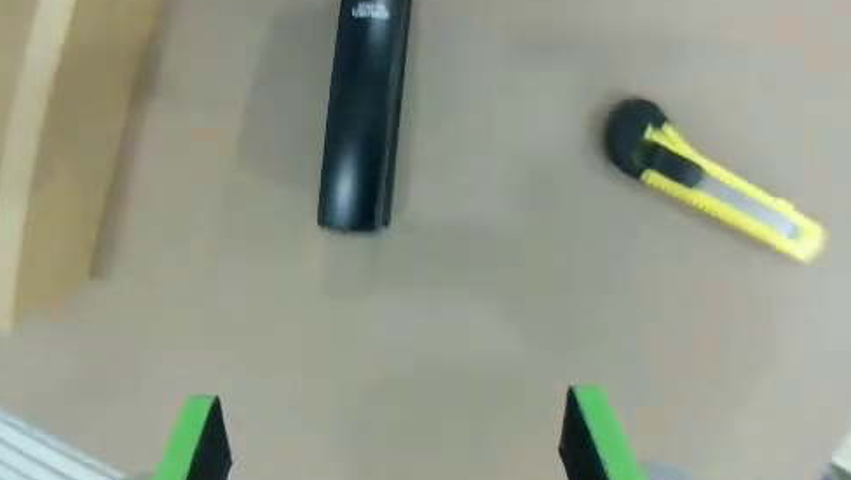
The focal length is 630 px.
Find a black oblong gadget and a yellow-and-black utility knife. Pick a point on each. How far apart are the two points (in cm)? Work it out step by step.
Black oblong gadget: at (372, 41), depth ≈ 26.9 cm
Yellow-and-black utility knife: at (647, 149), depth ≈ 29.6 cm
Gap in the image plane ≈ 14.3 cm
Depth gap = 29.6 - 26.9 = 2.7 cm
Straight-line distance = √(gap in the image plane² + depth gap²) = √(14.3² + 2.7²) = 14.6 cm
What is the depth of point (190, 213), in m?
0.333
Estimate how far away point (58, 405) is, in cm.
37.1
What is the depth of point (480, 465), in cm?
35.4
